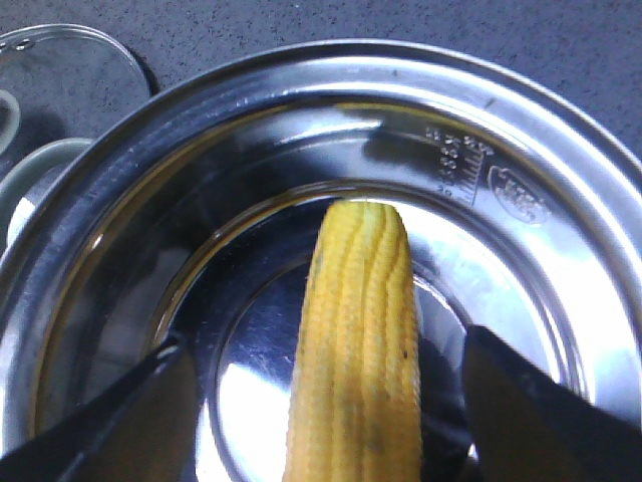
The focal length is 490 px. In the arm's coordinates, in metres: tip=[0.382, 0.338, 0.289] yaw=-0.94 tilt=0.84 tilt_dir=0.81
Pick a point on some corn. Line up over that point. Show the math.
Corn: pixel (356, 351)
Going straight down, the gripper lands at: (359, 396)
Error right in the image ≈ 0.000 m
Error up in the image ≈ 0.015 m
Image right, in the arm's axes = (cos(yaw), sin(yaw)) = (cos(-0.94), sin(-0.94)) = (0.590, -0.808)
Image up, in the arm's axes = (-sin(yaw), cos(yaw)) = (0.808, 0.590)
Move = error right · image right + error up · image up = 0.000 · (0.590, -0.808) + 0.015 · (0.808, 0.590) = (0.012, 0.009) m
New position = tip + move = (0.382, 0.338) + (0.012, 0.009) = (0.394, 0.347) m
Length of the move = √(0.012² + 0.009²) = 0.015 m
Already lined up (within 0.02 m)? 0.015 < 0.02, so yes
